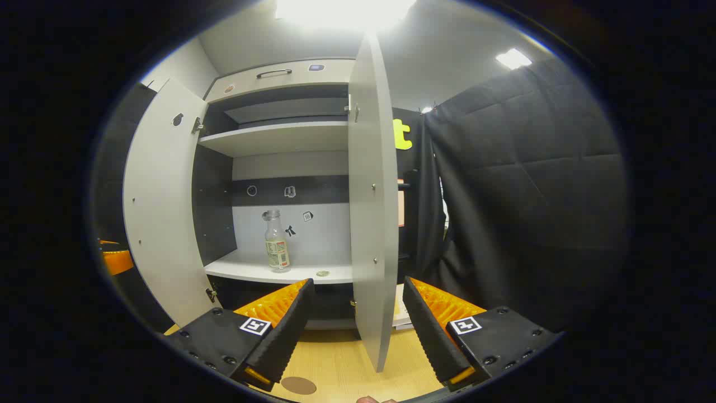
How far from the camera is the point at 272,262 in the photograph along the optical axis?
1.261 feet

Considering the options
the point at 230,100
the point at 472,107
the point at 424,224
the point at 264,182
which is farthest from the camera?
the point at 424,224

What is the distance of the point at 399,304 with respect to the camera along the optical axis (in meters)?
0.558

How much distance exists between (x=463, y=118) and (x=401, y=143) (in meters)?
0.444

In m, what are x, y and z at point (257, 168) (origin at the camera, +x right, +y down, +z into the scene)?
(-0.366, -0.150, 0.556)

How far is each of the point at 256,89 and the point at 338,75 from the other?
0.722 feet

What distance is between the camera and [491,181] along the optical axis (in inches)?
26.19

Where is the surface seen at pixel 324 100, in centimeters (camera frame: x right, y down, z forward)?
(-10.6, -35.2, 43.8)

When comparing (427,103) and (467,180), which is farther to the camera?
(427,103)

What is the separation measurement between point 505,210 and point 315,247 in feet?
2.647

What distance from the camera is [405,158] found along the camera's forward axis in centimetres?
106.5

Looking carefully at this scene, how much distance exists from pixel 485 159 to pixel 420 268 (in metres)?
0.798

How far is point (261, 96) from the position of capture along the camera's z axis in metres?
0.357

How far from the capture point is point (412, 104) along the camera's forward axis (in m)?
1.205

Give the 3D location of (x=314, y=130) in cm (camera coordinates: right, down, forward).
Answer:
(-10.8, -20.2, 38.0)

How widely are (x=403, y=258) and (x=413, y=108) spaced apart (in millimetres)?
1271

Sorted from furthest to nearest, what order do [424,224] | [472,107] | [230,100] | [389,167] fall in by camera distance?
[424,224] → [472,107] → [230,100] → [389,167]

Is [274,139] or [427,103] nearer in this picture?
[274,139]

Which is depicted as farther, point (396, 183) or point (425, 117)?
point (425, 117)

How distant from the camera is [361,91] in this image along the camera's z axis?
21.6cm

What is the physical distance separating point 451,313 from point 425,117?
137.8 cm

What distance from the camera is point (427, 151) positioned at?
1.086 m

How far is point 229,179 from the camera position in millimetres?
527
